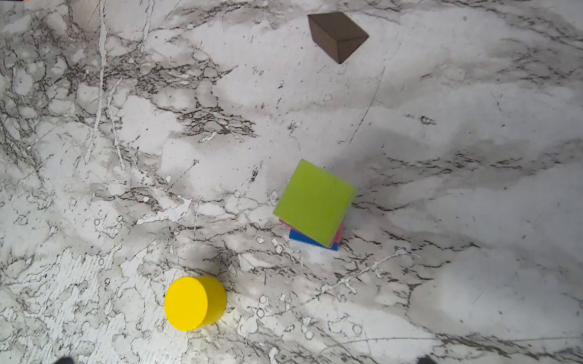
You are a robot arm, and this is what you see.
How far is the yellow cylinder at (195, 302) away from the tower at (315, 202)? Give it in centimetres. 10
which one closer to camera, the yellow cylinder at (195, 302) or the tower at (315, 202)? tower
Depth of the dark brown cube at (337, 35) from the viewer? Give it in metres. 0.23
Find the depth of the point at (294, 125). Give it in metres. 0.24
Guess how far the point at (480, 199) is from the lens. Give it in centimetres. 21
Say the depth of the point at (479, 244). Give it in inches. 8
